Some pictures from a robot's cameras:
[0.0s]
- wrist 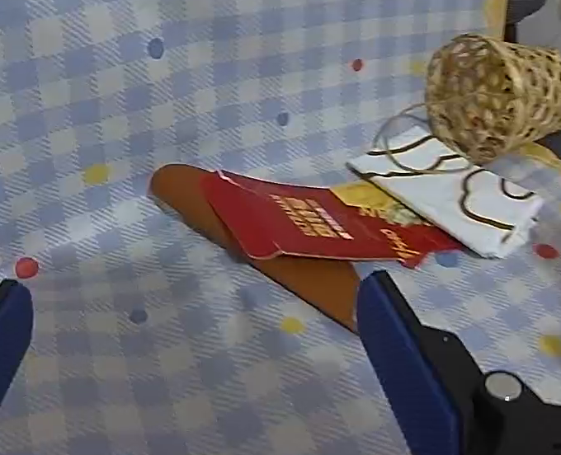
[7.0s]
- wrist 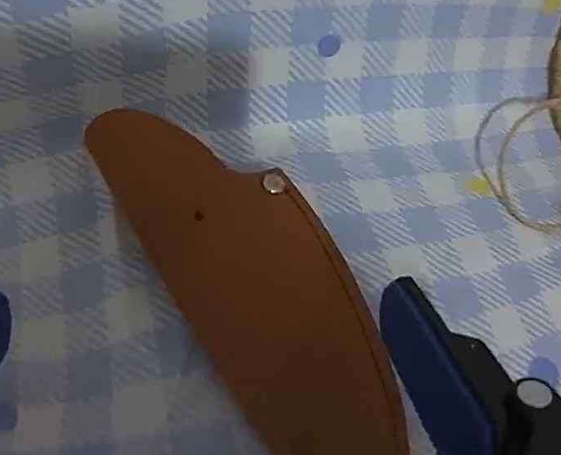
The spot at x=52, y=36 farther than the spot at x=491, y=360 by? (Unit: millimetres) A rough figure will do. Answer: 35
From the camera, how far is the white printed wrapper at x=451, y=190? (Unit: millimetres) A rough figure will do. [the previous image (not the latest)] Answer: 315
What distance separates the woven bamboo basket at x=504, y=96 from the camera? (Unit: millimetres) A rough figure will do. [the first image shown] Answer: 310
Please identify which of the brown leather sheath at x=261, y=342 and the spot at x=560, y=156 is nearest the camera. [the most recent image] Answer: brown leather sheath at x=261, y=342
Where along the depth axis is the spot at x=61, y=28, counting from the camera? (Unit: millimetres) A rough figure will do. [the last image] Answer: 124
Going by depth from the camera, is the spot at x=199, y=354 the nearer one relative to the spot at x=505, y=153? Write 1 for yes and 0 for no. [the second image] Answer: 1
